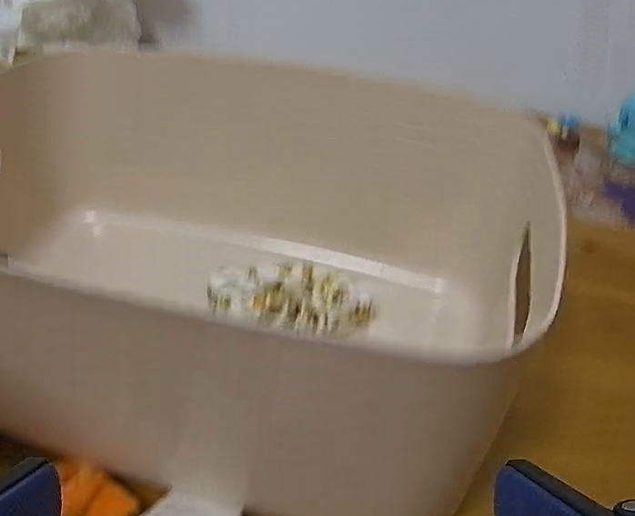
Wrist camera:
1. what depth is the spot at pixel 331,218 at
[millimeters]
393
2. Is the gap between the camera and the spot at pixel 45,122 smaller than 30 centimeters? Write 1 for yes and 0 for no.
0
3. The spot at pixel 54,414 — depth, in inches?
10
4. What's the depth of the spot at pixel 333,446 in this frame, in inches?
8
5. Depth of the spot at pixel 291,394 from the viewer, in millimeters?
199
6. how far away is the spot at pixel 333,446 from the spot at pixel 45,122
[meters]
0.28
